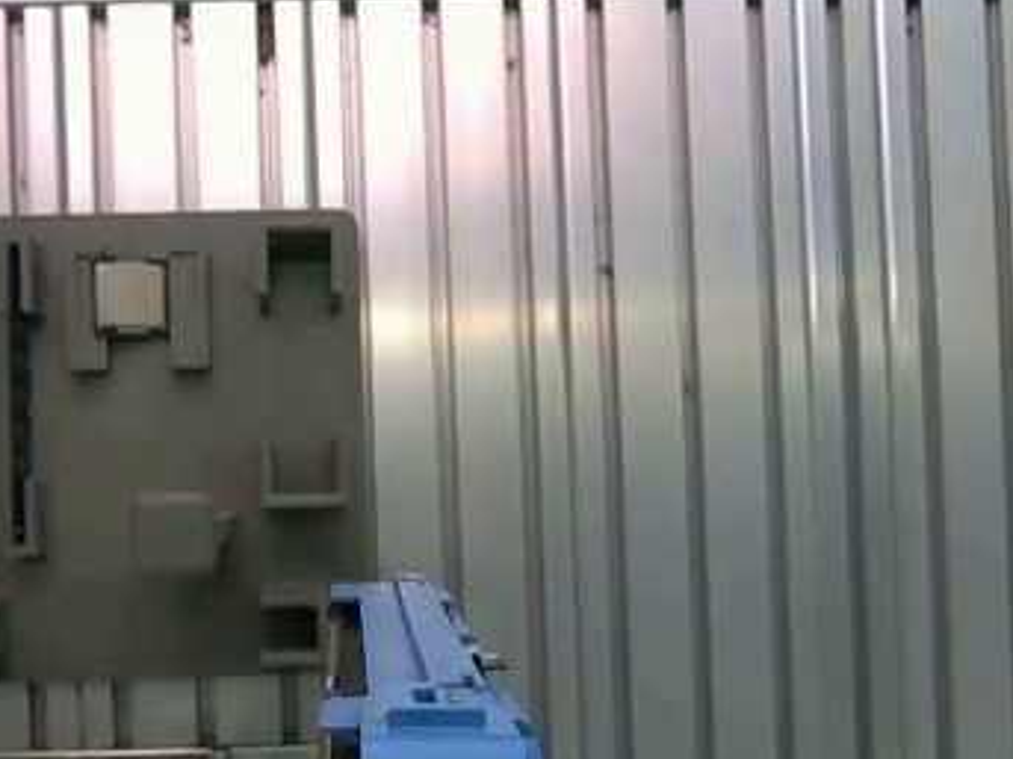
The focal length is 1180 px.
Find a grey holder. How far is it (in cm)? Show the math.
Pixel: (214, 429)
Edges: (140, 218), (151, 675)
Apparent size = √((151 - 140)² + (675 - 218)²) = 457 px
Real size ≈ 21.5 cm
Depth = focal length × real size / apparent size = 1180 × 21.5 / 457 = 55.5 cm
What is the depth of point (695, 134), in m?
0.570
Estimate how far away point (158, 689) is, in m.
0.557
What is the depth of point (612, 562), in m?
0.567
